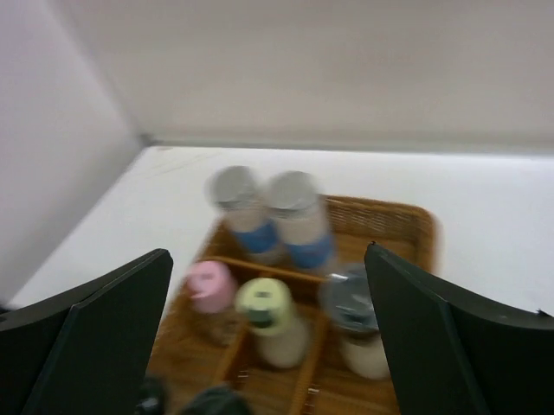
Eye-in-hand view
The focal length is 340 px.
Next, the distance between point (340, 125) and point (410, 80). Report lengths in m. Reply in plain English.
In the real scene, point (340, 125) and point (410, 80) are separated by 0.150 m, point to point.
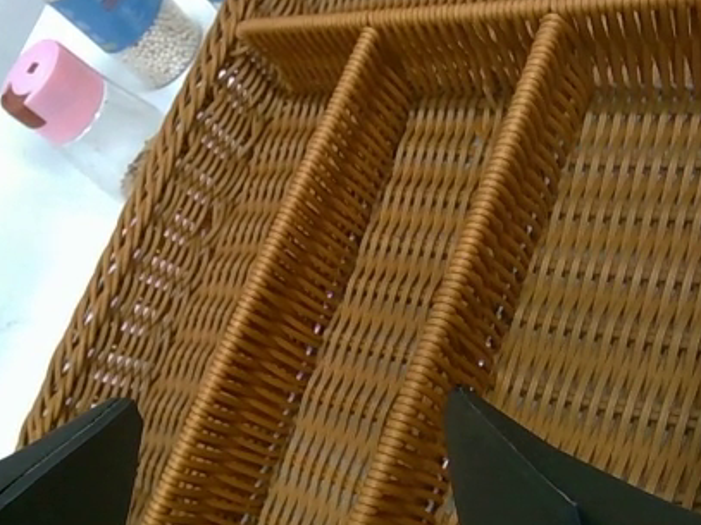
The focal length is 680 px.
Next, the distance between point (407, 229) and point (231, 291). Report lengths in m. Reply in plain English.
In the real scene, point (407, 229) and point (231, 291) are separated by 0.100 m, point to point.
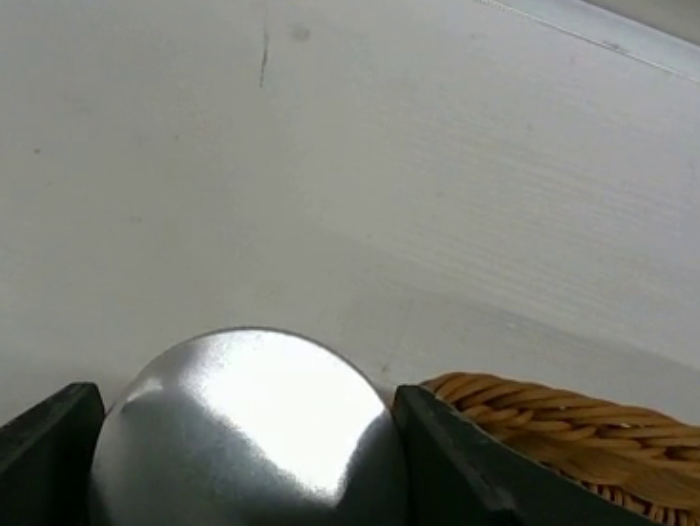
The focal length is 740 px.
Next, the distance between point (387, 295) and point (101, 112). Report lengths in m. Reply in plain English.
In the real scene, point (387, 295) and point (101, 112) are separated by 0.135 m, point to point.
